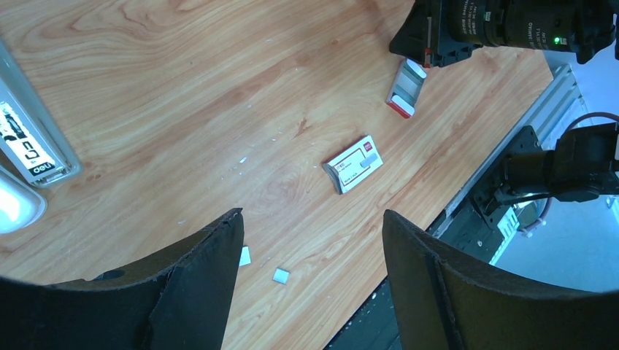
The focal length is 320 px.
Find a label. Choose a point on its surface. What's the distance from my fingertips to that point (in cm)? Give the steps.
Where the fingertips would meet: at (312, 215), depth ~ 14.9 cm
Label: at (35, 160), depth ~ 20.5 cm
Ahead = object depth - fingertip depth = 20.5 - 14.9 = 5.6 cm
Right of the fingertips ~ -18.3 cm
Down from the fingertips ~ -2.9 cm
Distance = sqrt(ahead**2 + right**2 + down**2) = sqrt(5.6**2 + (-18.3)**2 + (-2.9)**2) = 19.4 cm
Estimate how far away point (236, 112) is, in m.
0.307
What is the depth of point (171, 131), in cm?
27.8
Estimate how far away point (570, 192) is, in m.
0.393
